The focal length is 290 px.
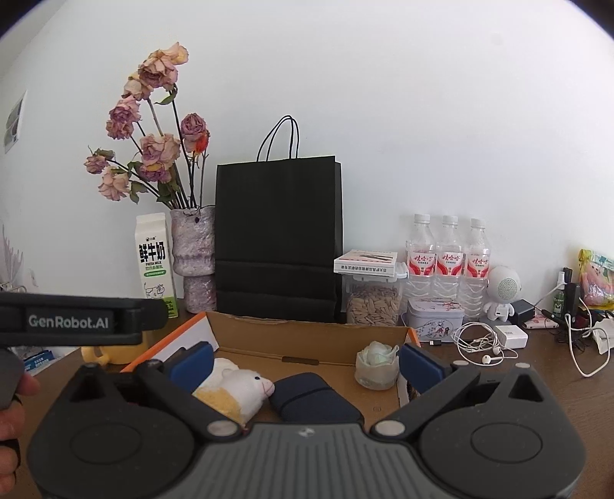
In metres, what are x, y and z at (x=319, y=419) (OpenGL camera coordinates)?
(0.011, -0.137, -0.251)

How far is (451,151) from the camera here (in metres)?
0.515

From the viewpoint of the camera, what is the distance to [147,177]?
0.471m

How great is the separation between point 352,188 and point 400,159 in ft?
0.402

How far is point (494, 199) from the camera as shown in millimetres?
515

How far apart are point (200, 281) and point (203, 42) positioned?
26.56 inches

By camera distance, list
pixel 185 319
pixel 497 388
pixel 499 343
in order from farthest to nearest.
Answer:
pixel 185 319 > pixel 499 343 > pixel 497 388

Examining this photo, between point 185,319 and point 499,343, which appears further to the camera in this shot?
point 185,319

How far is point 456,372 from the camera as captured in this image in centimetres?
8.1

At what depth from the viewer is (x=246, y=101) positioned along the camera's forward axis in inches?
22.96

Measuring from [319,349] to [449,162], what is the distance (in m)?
0.465

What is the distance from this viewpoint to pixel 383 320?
0.514 meters

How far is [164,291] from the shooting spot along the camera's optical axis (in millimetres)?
575

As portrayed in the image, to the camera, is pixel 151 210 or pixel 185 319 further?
pixel 151 210

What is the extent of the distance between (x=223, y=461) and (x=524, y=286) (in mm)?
727

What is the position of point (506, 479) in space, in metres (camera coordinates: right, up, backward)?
(0.037, -0.038, -0.033)

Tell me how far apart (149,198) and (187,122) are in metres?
0.359

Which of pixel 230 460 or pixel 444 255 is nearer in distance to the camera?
pixel 230 460

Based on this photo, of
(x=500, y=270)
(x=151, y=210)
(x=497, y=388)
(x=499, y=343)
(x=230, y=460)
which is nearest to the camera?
(x=230, y=460)

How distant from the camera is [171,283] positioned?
580mm

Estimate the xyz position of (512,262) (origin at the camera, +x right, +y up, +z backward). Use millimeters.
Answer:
(470, 33, -535)

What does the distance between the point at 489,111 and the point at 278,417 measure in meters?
0.716

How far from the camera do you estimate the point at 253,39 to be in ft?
1.749
